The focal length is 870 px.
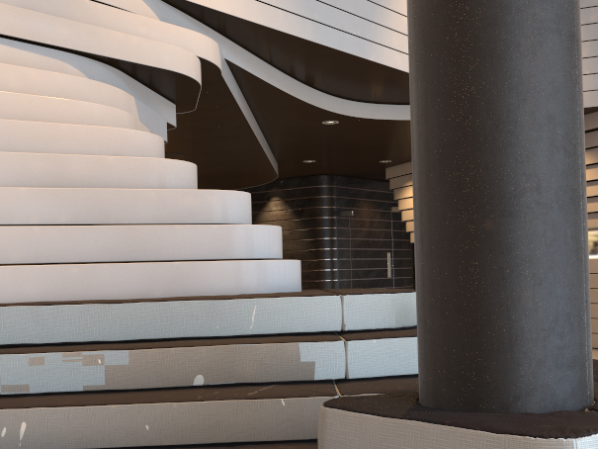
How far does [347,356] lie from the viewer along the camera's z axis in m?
3.56

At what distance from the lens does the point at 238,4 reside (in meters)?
6.43

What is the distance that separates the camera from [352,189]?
15.0 meters

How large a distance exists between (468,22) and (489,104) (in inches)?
6.9

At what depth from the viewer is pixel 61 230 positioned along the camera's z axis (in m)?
4.01

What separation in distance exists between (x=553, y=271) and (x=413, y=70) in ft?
1.74

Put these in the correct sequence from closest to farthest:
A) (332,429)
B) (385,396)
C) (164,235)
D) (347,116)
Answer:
(332,429) → (385,396) → (164,235) → (347,116)

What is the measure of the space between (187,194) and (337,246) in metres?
10.8

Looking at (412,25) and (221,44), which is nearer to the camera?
(412,25)

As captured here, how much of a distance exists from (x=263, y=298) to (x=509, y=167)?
2.15 meters

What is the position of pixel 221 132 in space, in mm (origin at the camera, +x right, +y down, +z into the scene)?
(-813, -973, 9281)

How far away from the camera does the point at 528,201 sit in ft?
5.70

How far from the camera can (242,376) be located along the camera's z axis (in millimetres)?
3504

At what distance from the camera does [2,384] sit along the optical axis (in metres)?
3.39

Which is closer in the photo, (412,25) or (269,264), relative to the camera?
(412,25)

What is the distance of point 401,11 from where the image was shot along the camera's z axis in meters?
8.28

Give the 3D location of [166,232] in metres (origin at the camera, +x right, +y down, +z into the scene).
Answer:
(-0.63, 0.04, 4.17)

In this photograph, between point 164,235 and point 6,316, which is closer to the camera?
point 6,316

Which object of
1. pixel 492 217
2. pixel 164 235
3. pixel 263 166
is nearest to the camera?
pixel 492 217

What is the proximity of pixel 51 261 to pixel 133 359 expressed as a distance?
0.80 metres

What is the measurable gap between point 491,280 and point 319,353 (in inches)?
74.0

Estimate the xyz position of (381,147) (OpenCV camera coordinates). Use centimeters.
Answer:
(113, -105, 1201)

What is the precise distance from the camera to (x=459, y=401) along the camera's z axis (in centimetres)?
176
